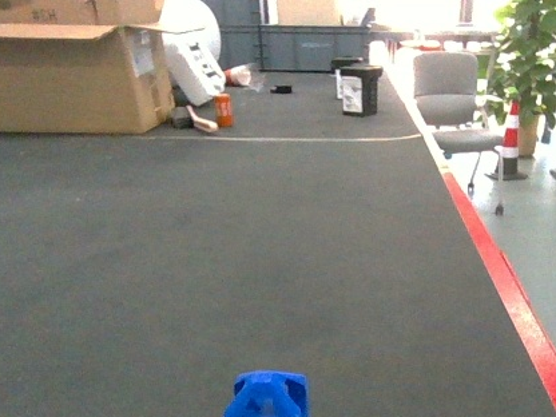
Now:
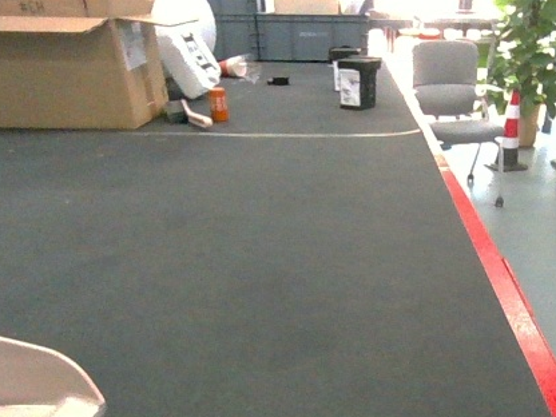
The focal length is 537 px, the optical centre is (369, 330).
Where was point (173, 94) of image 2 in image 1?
[179, 100]
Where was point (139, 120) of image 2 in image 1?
[146, 125]
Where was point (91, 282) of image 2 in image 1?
[102, 273]
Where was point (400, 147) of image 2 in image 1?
[401, 150]
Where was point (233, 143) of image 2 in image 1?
[237, 147]
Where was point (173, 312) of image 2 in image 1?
[181, 299]
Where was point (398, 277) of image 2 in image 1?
[400, 269]
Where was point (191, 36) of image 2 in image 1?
[197, 45]
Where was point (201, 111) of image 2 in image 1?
[206, 117]
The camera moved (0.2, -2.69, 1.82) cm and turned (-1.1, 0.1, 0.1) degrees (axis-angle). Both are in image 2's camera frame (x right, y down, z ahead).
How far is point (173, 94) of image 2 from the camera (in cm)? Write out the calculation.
Same point in image 1: (179, 100)
Lens distortion: small
With the camera's turn undone = (179, 100) rotated by (1.1, -0.1, -0.1) degrees = (176, 88)
Disparity in y = 88 - 94 = -6 px, too small to triangulate
Depth ≈ 175.5 cm
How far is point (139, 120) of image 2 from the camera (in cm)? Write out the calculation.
Same point in image 1: (146, 125)
Lens distortion: small
With the camera's turn undone = (146, 125) rotated by (1.1, -0.1, -0.1) degrees = (143, 113)
Disparity in y = 113 - 120 = -7 px, too small to triangulate
Depth ≈ 140.3 cm
